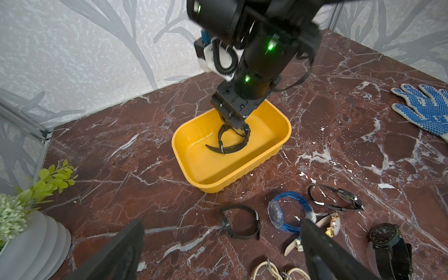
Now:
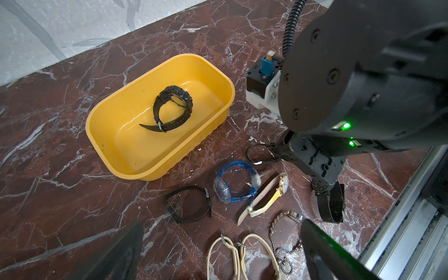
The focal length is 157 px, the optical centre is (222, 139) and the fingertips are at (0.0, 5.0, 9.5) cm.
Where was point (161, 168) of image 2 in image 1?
[221, 184]
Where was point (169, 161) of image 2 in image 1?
[229, 179]
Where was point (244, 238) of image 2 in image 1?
[290, 270]
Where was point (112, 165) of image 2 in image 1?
[187, 173]
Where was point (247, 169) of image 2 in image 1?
[302, 204]
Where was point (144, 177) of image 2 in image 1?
[206, 189]
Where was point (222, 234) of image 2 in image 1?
[268, 259]
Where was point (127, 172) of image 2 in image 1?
[195, 180]
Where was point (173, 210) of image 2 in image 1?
[227, 223]
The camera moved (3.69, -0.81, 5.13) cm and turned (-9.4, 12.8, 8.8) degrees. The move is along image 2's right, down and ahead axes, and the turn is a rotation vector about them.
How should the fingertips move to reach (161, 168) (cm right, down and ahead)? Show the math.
Match in image 1: (221, 184)
Lens distortion: small
Without the rotation = (221, 184) rotated by (9.4, -12.8, -8.8) degrees = (191, 160)
Disparity in x = 191 − 161 = 30 px
Pixels from centre = 191 − 222 = -31 px
Depth = (focal length × move right − pixels from centre × move ahead) ÷ disparity = (157 × 3.69 − (-31) × 5.13) ÷ 30 = (579.33 − (-159.03)) ÷ 30 = 738.36 ÷ 30 = 24.6 cm
Right of the camera ≈ -9.6 cm
Down from the camera ≈ 4.3 cm
From the fingertips = (right, down, depth) − fingertips = (-9.6, 4.3, 24.6) − (0.0, 5.0, 9.5) = (-9.6, -0.7, 15.1) cm
Between the fingers? no
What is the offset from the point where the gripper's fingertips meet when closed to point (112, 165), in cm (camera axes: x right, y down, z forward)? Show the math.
Match in image 1: (187, 173)
Lens distortion: small
Without the rotation = (187, 173) rotated by (9.4, -12.8, -8.8) degrees = (153, 156)
Disparity in x = 153 − 112 = 41 px
Pixels from centre = 153 − 222 = -69 px
Depth = (focal length × move right − pixels from centre × move ahead) ÷ disparity = (157 × 3.69 − (-69) × 5.13) ÷ 41 = (579.33 − (-353.97)) ÷ 41 = 933.3 ÷ 41 = 22.8 cm
Right of the camera ≈ -16.1 cm
Down from the camera ≈ 3.6 cm
From the fingertips = (right, down, depth) − fingertips = (-16.1, 3.6, 22.8) − (0.0, 5.0, 9.5) = (-16.1, -1.4, 13.3) cm
Between the fingers? no
